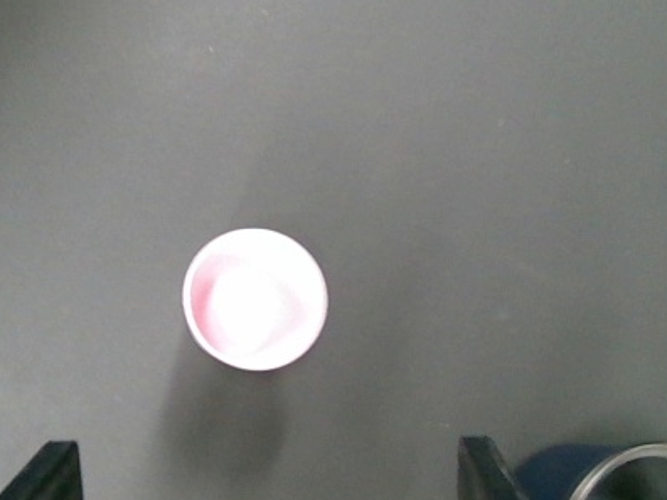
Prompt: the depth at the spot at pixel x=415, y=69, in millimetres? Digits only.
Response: 509

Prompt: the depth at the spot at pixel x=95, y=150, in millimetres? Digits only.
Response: 417

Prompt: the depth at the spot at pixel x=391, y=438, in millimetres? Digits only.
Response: 436

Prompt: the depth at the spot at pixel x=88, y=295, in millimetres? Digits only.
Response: 396

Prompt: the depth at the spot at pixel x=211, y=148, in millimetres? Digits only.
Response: 442

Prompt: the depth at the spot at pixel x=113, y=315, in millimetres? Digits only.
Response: 398

